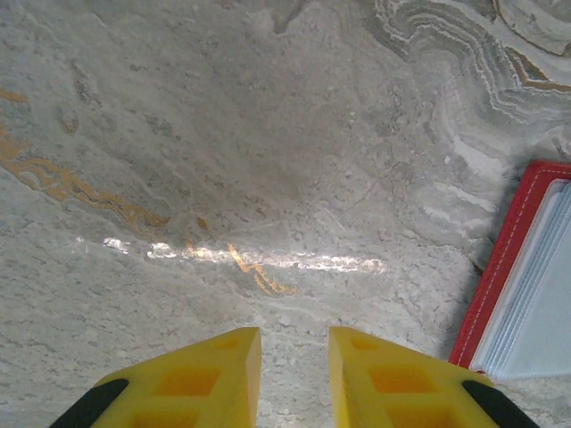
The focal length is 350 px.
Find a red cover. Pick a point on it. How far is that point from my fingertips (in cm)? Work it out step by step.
Where the fingertips would meet: pixel (294, 346), depth ~ 9.3 cm
Red cover: pixel (542, 173), depth ~ 12.8 cm
Forward = object depth - fingertip depth = 12.8 - 9.3 = 3.5 cm
Right of the fingertips ~ 9.2 cm
Down from the fingertips ~ -5.0 cm
Total distance = sqrt(forward**2 + right**2 + down**2) = sqrt(3.5**2 + 9.2**2 + (-5.0)**2) = 11.0 cm
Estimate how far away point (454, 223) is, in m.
0.14
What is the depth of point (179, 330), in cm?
12.9
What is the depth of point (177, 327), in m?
0.13
